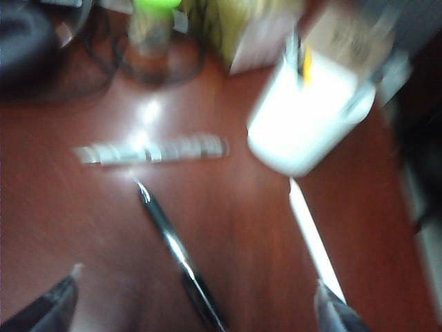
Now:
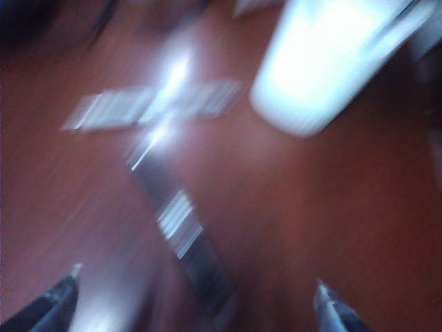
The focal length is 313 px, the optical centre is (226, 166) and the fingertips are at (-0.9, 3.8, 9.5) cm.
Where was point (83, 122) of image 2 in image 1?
[100, 157]
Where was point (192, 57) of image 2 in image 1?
[192, 107]
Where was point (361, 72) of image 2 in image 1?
[339, 130]
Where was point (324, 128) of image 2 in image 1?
[311, 171]
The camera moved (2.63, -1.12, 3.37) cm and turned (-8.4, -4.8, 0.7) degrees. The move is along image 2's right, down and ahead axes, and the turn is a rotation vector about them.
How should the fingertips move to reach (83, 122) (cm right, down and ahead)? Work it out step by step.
Match in image 1: (100, 157)
Lens distortion: small
Corrected for the turn = (100, 157) rotated by (8.4, 4.8, -0.7) degrees = (128, 113)
Parallax in x = 128 - 83 = 45 px
Pixels from centre = 128 - 226 = -98 px
Depth = (focal length * move right - pixels from centre * move ahead) / parallax = (313 * 2.63 - (-98) * 3.37) / 45 = (823.19 - (-330.26)) / 45 = 1153.45 / 45 = 25.6 cm
Right of the camera = (x - centre x) * depth / focal length = (83 - 226) * 25.6 / 313 = -11.7 cm
Down from the camera = (y - centre y) * depth / focal length = (122 - 166) * 25.6 / 313 = -3.6 cm
Offset = (right, down, depth) - fingertips = (-11.7, -3.6, 25.6) - (-0.9, 3.8, 9.5) = (-10.8, -7.4, 16.1) cm
If I closed now, would that point be between the fingertips? no
